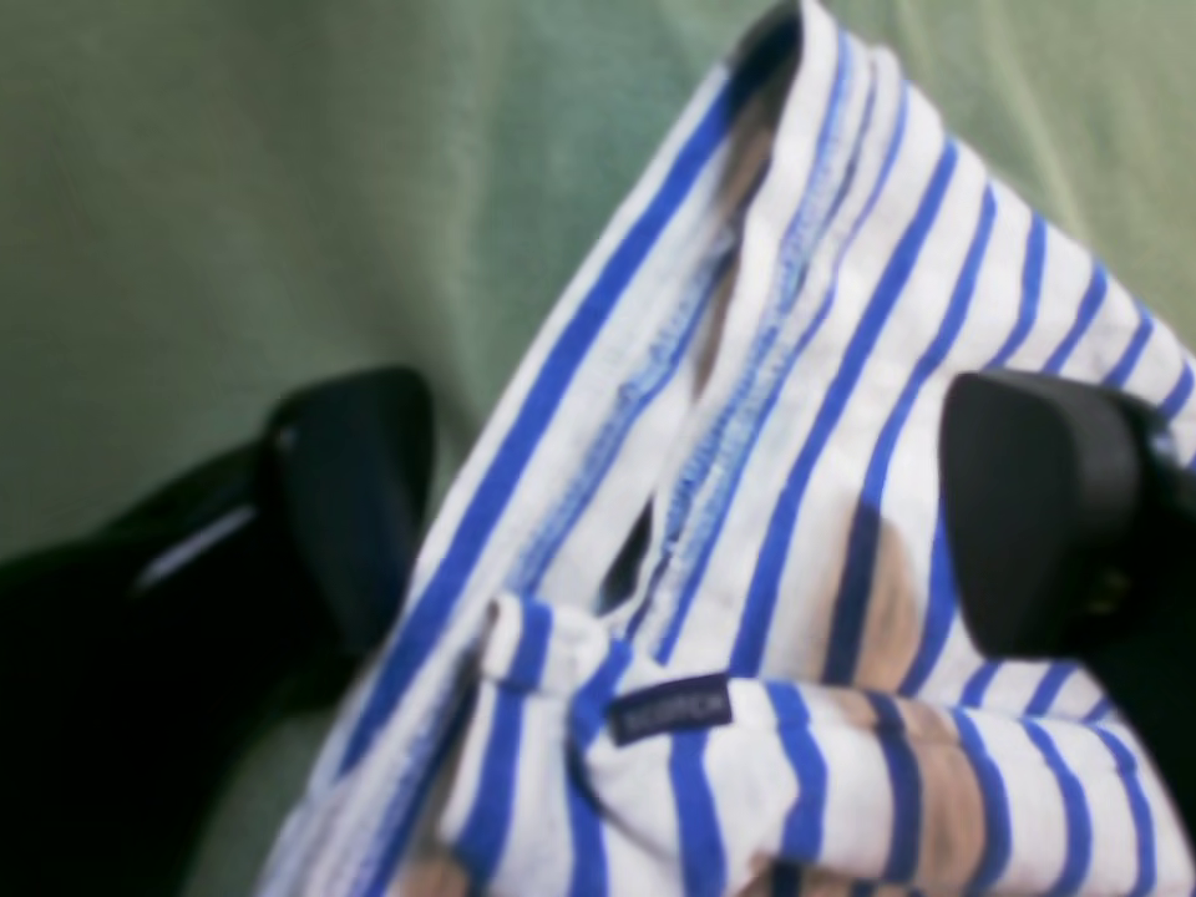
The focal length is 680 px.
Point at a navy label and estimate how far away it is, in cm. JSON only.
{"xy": [668, 709], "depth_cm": 10.0}
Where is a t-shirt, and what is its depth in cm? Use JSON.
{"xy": [827, 411], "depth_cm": 12.6}
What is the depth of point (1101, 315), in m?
0.143
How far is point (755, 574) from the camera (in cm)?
12.0
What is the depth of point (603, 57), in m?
0.129
